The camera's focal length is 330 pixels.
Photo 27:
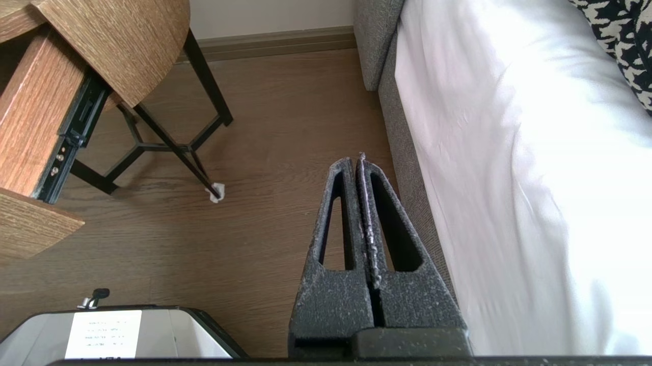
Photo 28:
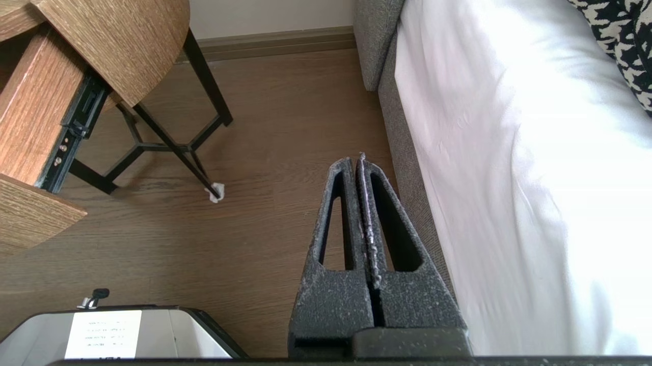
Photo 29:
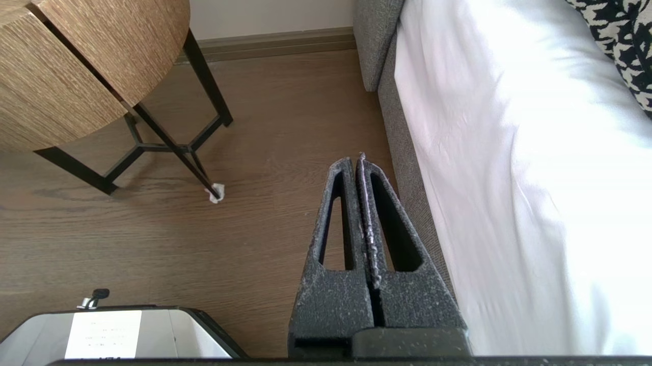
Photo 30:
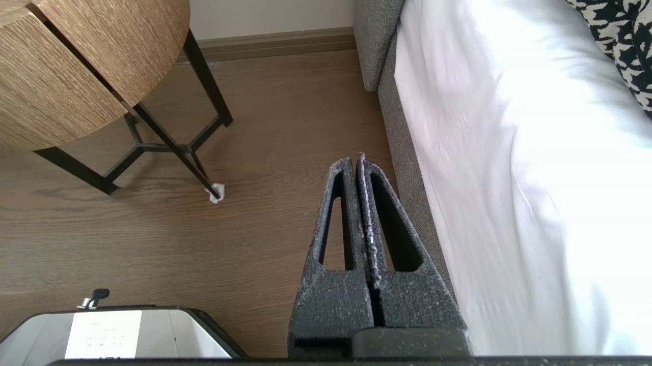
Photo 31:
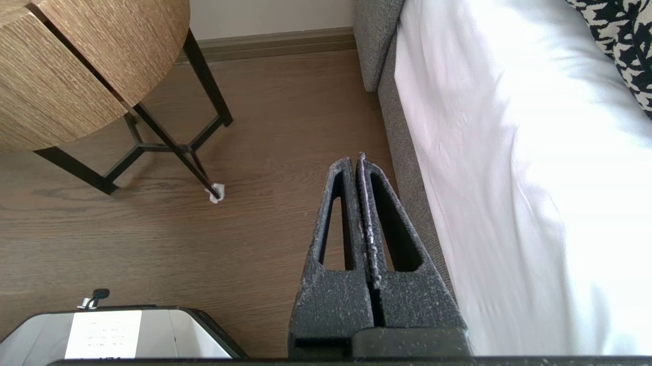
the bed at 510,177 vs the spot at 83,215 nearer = The bed at 510,177.
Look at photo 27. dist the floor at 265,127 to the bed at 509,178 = 75.9cm.
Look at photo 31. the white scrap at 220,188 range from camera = 90.1cm.
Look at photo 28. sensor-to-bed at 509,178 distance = 32.4cm.
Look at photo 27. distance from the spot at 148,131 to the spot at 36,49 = 67.7cm.
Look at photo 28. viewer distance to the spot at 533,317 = 31.4cm.
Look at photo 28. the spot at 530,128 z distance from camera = 30.0cm.
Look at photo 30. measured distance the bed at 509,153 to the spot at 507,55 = 9.8cm.
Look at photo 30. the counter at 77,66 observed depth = 36.3cm.
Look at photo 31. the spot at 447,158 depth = 44.3cm.
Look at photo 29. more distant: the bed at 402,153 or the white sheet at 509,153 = The bed.
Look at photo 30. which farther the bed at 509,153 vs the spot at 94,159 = The spot at 94,159.
